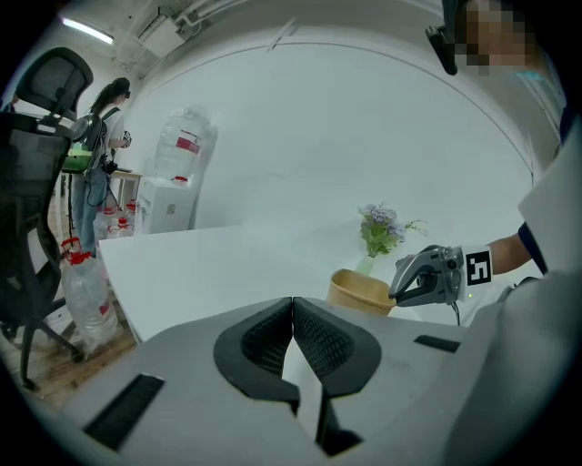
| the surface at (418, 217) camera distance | 492mm. |
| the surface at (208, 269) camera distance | 281mm. |
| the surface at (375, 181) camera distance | 534mm. |
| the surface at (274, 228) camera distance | 680mm. |
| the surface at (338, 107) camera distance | 534mm. |
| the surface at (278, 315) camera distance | 86mm. |
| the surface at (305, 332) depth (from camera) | 88mm. |
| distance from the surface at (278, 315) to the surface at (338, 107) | 861mm. |
